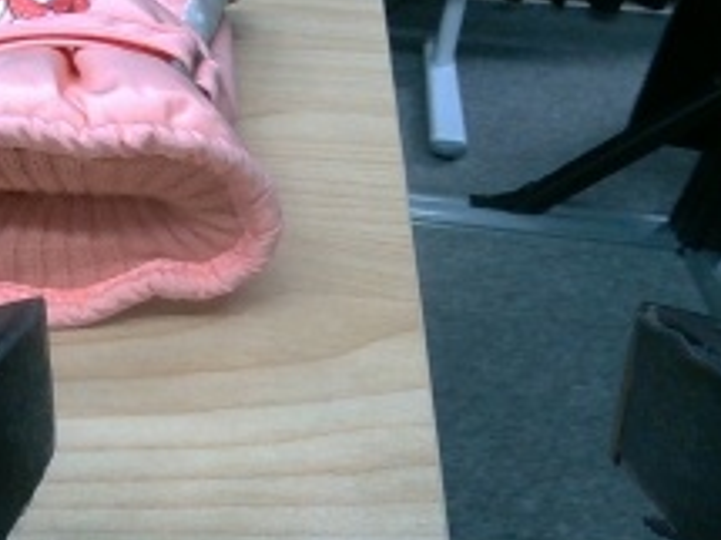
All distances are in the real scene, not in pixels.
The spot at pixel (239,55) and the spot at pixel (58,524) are 21 centimeters apart.
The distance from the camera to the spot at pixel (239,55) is 29 centimeters.
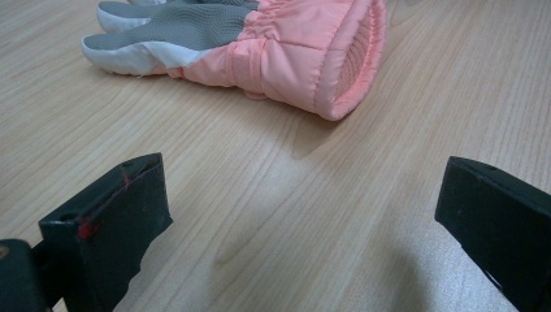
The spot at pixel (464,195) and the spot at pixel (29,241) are 17 centimeters apart.
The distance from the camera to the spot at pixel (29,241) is 12 centimeters.
